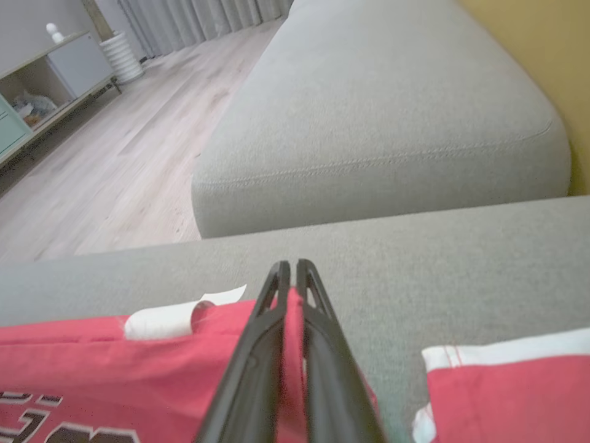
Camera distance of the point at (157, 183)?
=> It's roughly 127.5 centimetres from the lens.
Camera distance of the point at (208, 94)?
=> It's roughly 194.6 centimetres from the lens.
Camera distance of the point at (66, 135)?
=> It's roughly 223.6 centimetres from the lens.
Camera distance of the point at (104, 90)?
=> It's roughly 286.2 centimetres from the lens.
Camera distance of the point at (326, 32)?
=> It's roughly 78.2 centimetres from the lens.
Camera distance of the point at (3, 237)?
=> It's roughly 133.1 centimetres from the lens.
